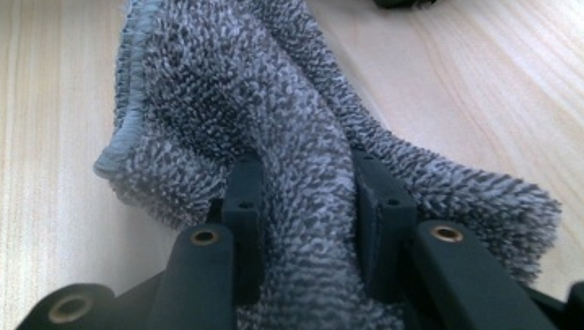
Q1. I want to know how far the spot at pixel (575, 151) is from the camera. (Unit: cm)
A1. 12.3 cm.

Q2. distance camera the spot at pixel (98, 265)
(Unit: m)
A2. 0.112 m.

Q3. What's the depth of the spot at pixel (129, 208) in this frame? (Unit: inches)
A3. 4.8 in.

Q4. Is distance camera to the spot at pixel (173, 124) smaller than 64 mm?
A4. Nope.

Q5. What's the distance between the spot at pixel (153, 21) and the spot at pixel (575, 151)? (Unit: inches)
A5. 5.5 in.

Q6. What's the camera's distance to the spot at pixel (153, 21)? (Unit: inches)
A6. 3.7 in.

